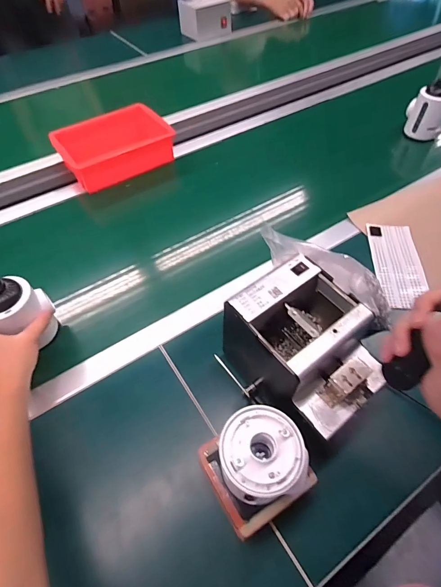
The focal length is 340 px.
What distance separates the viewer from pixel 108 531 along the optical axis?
39.9 centimetres

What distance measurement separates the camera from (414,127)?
2.751 ft

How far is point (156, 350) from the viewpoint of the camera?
525mm

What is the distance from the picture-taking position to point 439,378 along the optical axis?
0.836 feet

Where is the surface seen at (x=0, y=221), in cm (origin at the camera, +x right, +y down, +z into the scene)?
(-47.9, -15.7, 74.5)

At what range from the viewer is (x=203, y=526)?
397 millimetres

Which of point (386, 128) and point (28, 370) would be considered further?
point (386, 128)

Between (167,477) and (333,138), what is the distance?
3.507ft

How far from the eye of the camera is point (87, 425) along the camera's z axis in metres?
0.488

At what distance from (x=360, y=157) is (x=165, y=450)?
3.287 feet

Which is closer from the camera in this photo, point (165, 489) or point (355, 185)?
point (165, 489)

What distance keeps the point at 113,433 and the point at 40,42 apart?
1822mm

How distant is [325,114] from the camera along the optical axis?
1.077 meters

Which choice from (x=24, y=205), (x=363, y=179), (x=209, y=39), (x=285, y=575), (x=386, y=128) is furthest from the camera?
(x=209, y=39)

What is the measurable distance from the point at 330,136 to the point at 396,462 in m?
0.988

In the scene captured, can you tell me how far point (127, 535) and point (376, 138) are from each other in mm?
1093

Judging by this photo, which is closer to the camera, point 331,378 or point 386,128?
point 331,378

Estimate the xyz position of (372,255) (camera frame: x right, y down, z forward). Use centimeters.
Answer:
(28.0, -7.0, 62.9)

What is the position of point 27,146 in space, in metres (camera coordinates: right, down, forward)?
(-0.992, -0.754, 1.756)

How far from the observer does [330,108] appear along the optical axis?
3.529ft

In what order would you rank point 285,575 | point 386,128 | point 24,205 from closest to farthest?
point 285,575
point 24,205
point 386,128

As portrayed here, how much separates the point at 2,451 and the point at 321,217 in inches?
46.56

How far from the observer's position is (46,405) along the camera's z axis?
0.525 m
